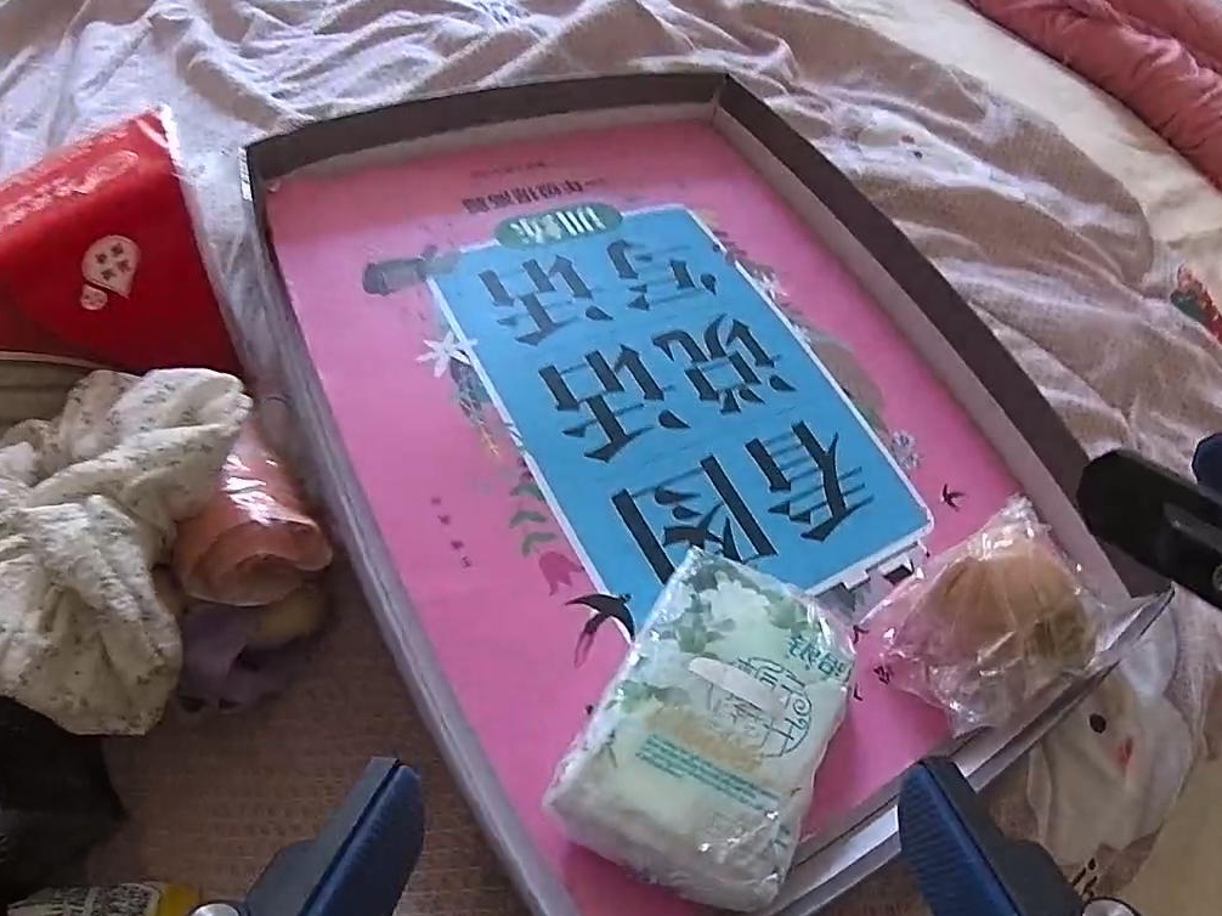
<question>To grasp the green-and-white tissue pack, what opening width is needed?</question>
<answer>The width across the green-and-white tissue pack works out to 51 mm.</answer>
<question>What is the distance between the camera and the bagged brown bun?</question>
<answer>By my estimate, the bagged brown bun is 187 mm from the camera.</answer>
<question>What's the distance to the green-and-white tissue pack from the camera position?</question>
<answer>From where the picture was taken, the green-and-white tissue pack is about 162 mm away.</answer>
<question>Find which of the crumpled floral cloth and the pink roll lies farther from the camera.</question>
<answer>Depth comparison of the crumpled floral cloth and the pink roll: the farther is the pink roll.</answer>
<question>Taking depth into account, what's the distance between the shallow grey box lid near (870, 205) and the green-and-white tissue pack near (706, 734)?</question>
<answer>From the shallow grey box lid to the green-and-white tissue pack it is 227 mm.</answer>
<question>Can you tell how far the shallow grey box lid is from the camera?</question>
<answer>The distance between the lens and the shallow grey box lid is 271 mm.</answer>
